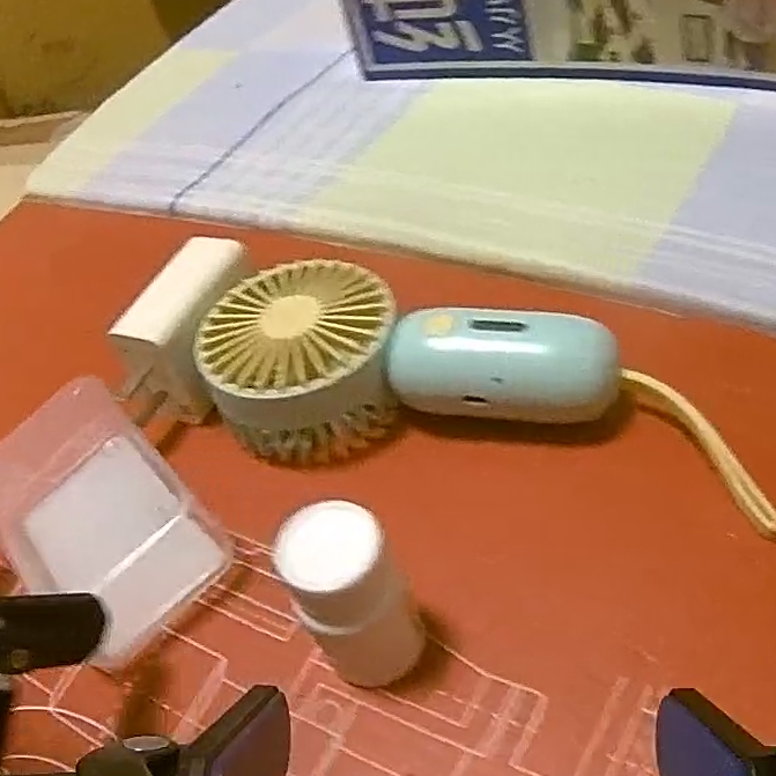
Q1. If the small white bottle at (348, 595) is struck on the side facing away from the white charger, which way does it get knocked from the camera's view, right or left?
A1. left

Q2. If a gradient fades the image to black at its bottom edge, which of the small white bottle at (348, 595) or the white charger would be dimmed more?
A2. the small white bottle

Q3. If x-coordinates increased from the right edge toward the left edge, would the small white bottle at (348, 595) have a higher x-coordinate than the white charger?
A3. no

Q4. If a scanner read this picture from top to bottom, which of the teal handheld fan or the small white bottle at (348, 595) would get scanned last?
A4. the small white bottle

